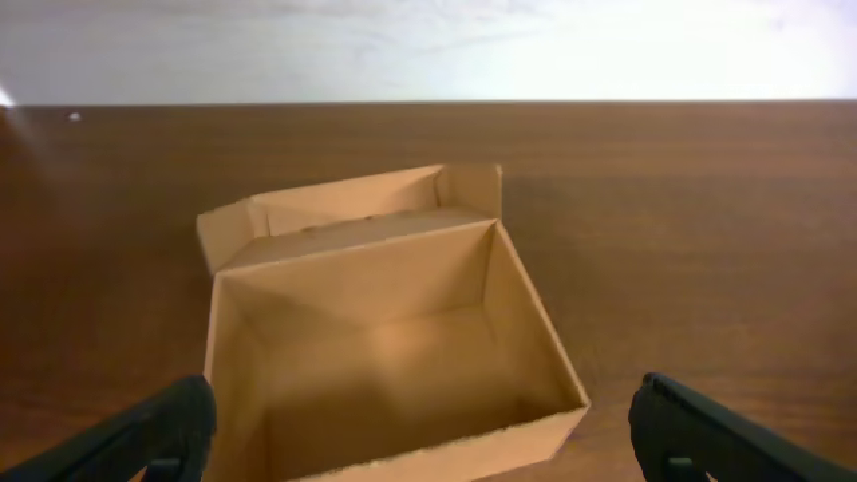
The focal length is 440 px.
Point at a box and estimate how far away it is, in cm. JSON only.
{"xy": [391, 375], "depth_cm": 33.2}
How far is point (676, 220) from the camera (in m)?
0.430
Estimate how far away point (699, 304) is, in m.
0.365
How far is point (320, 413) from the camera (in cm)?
31.4
